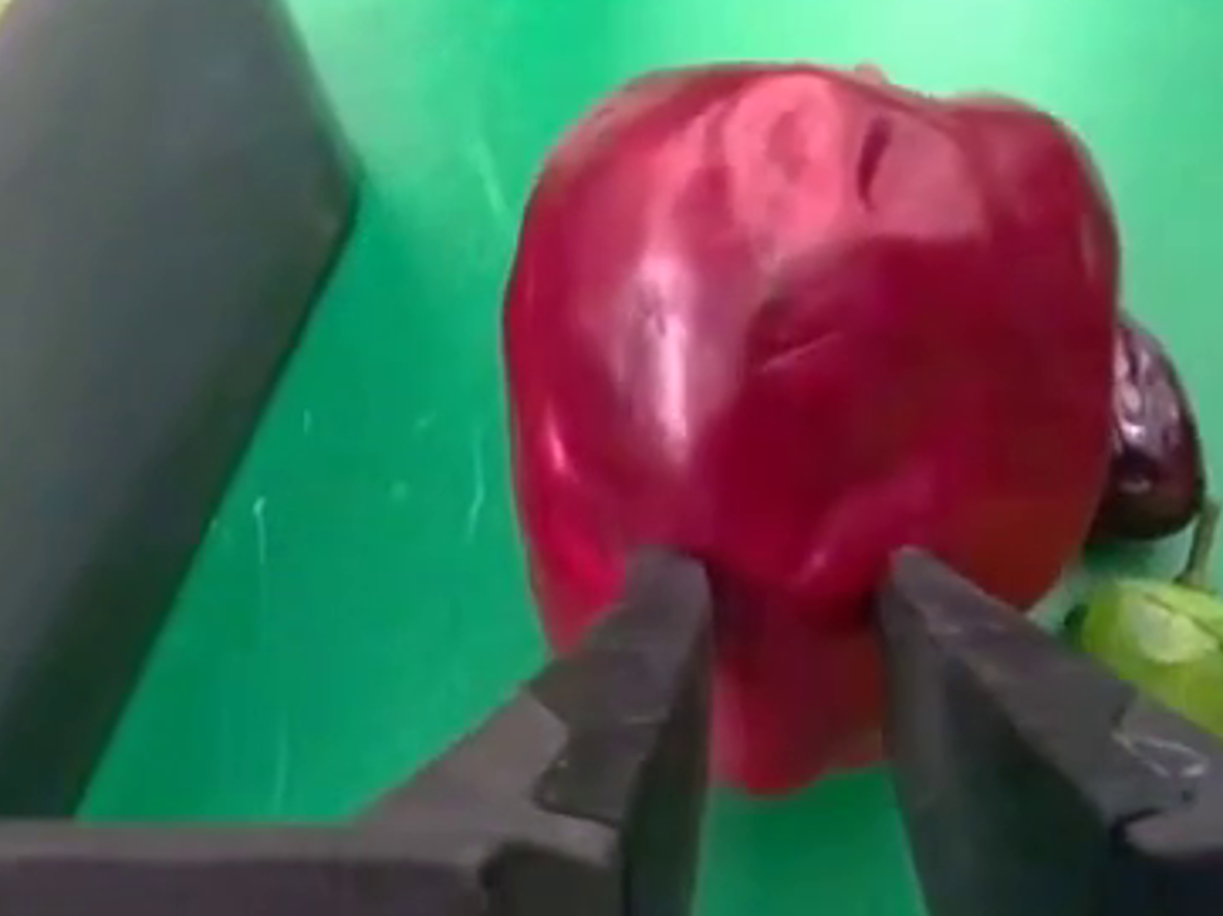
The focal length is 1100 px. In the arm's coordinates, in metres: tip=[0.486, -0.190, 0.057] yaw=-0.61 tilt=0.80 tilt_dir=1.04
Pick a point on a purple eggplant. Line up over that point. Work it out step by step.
Purple eggplant: pixel (1153, 474)
Spot straight below the gripper: (796, 597)
Offset right in the image ~ 0.049 m
Offset up in the image ~ 0.024 m
Image right, in the arm's axes = (cos(yaw), sin(yaw)) = (cos(-0.61), sin(-0.61)) = (0.820, -0.573)
Image up, in the arm's axes = (-sin(yaw), cos(yaw)) = (0.573, 0.820)
Move = offset right * image right + offset up * image up = 0.049 * (0.820, -0.573) + 0.024 * (0.573, 0.820) = (0.054, -0.008) m
Goal = tip + move = (0.486, -0.190) + (0.054, -0.008) = (0.540, -0.198) m
Distance to move = sqrt(0.054**2 + (-0.008)**2) = 0.055 m
Lined up already (within 0.02 m)? 0.055 >= 0.02, so no
